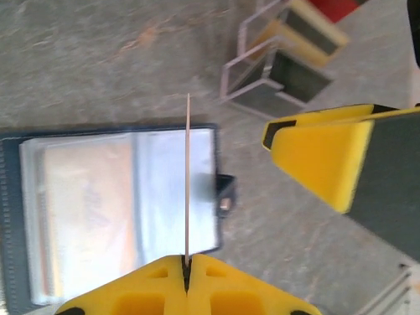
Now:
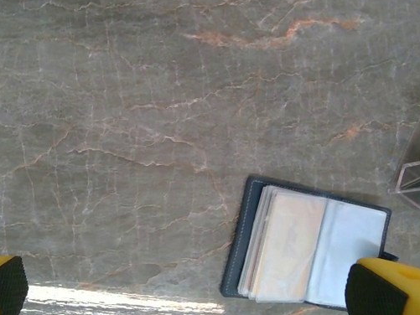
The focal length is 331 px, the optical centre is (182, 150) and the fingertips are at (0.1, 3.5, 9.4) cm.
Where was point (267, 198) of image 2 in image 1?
[31, 159]
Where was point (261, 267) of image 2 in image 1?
[58, 258]
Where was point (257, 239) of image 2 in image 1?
[37, 222]
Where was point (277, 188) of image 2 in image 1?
[46, 140]
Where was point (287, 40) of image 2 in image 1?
out of view
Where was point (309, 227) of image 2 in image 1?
[116, 178]
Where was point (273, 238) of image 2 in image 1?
[63, 213]
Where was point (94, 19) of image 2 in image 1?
out of view
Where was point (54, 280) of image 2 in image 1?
out of view
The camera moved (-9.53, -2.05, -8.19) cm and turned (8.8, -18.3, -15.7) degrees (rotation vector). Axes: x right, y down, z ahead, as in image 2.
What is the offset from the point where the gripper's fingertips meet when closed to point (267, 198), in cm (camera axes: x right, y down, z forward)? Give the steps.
In image 1: (31, 159)
Lens distortion: small
Without the rotation = (31, 159) rotated by (-8.8, 18.3, 15.7) degrees = (140, 183)
Parallax in x = 140 - 267 = -127 px
Pixels from centre = 140 - 182 = -42 px
Depth = (focal length * move right - pixels from centre * move ahead) / parallax = (331 * (-9.53) - (-42) * (-8.19)) / (-127) = (-3154.43 - 343.98) / (-127) = -3498.41 / (-127) = 27.5 cm
Right of the camera = (x - centre x) * depth / focal length = (267 - 182) * 27.5 / 331 = 7.1 cm
Down from the camera = (y - centre y) * depth / focal length = (198 - 150) * 27.5 / 331 = 4.0 cm
From the fingertips = (right, down, depth) - fingertips = (7.1, 4.0, 27.5) - (0.1, 3.5, 9.4) = (7.0, 0.5, 18.1) cm
Is that point where the fingertips would close? no
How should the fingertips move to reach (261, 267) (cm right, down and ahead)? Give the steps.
In image 1: (58, 258)
Lens distortion: small
Without the rotation = (58, 258) rotated by (-8.8, 18.3, 15.7) degrees = (134, 283)
Parallax in x = 134 - 261 = -127 px
Pixels from centre = 134 - 182 = -48 px
Depth = (focal length * move right - pixels from centre * move ahead) / parallax = (331 * (-9.53) - (-48) * (-8.19)) / (-127) = (-3154.43 - 393.12) / (-127) = -3547.55 / (-127) = 27.9 cm
Right of the camera = (x - centre x) * depth / focal length = (261 - 182) * 27.9 / 331 = 6.7 cm
Down from the camera = (y - centre y) * depth / focal length = (267 - 150) * 27.9 / 331 = 9.9 cm
From the fingertips = (right, down, depth) - fingertips = (6.7, 9.9, 27.9) - (0.1, 3.5, 9.4) = (6.6, 6.4, 18.5) cm
Is that point where the fingertips would close? no
